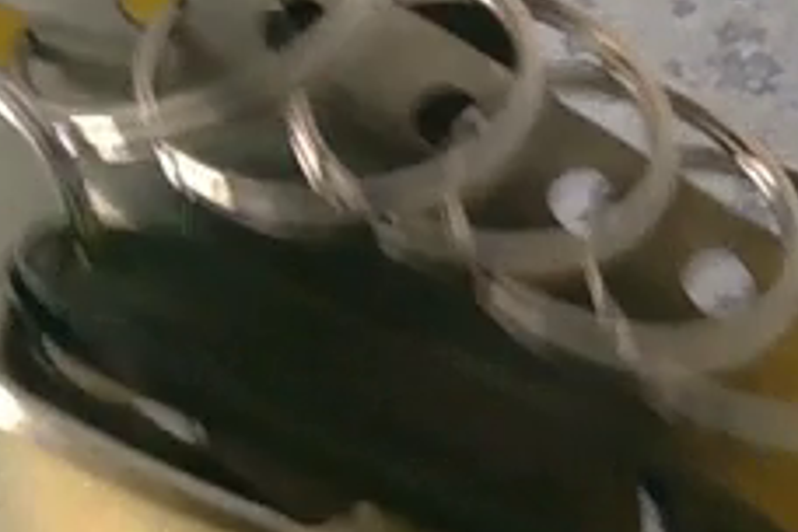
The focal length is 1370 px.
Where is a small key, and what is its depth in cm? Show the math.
Location: (306, 379)
Endpoints: (13, 277), (776, 525)
Span in pixels = √((776 − 13)² + (525 − 277)²) = 802 px
Physical span ≈ 4.6 cm
Distance = focal length × physical span ÷ span in pixels = 1370 × 4.6 ÷ 802 = 7.9 cm
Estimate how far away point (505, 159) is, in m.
0.08
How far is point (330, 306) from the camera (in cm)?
7.6
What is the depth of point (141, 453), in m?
0.08
